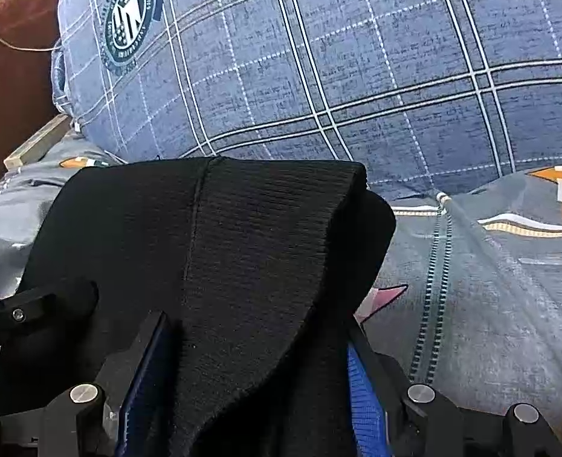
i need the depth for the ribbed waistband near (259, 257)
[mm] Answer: 106 mm
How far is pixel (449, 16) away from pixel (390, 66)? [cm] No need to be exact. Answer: 8 cm
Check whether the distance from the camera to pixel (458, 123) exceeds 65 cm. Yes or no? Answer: no
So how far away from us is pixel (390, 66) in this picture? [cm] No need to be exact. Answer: 31 cm
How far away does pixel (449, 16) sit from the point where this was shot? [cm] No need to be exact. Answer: 26 cm
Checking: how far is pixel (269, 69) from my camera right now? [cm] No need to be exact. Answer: 37 cm
